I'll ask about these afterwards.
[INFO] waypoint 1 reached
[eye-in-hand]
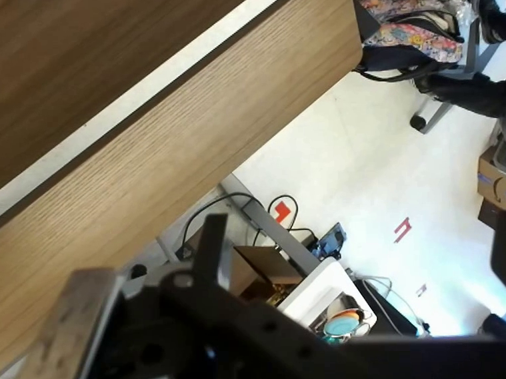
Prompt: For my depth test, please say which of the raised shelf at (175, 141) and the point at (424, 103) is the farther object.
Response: the point at (424, 103)

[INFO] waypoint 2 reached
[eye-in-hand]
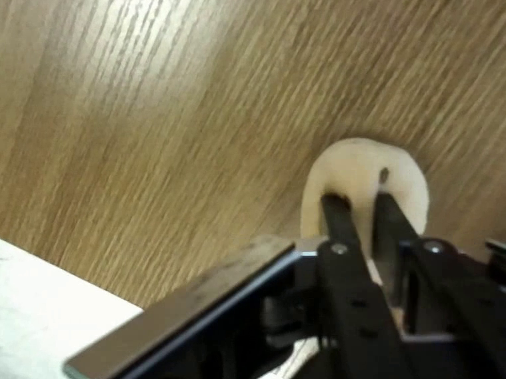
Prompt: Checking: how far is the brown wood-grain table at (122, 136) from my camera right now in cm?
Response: 19 centimetres

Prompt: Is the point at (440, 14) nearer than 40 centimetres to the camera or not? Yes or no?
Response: yes

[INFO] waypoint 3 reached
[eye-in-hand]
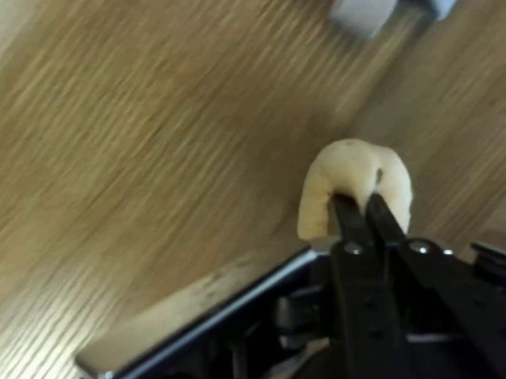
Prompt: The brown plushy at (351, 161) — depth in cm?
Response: 17 centimetres

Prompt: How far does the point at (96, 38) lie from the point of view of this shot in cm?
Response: 17 centimetres

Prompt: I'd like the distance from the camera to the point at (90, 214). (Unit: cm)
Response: 19 centimetres

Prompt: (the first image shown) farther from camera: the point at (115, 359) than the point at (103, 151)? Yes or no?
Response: no

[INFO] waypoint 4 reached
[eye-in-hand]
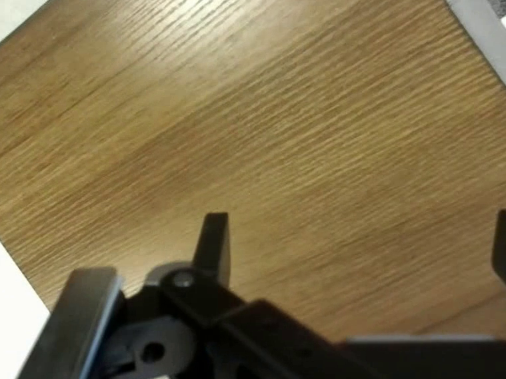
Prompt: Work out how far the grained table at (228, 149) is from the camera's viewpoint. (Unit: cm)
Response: 30 centimetres

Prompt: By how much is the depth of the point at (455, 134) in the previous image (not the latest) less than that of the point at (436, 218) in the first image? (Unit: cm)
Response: 273 centimetres

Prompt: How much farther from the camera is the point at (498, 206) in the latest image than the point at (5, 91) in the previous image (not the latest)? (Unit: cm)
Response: 10 centimetres

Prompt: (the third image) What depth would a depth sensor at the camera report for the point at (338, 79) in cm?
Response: 19 centimetres

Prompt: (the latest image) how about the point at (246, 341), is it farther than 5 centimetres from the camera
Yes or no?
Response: yes

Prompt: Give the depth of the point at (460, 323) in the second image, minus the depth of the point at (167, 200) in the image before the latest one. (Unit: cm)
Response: -10 centimetres

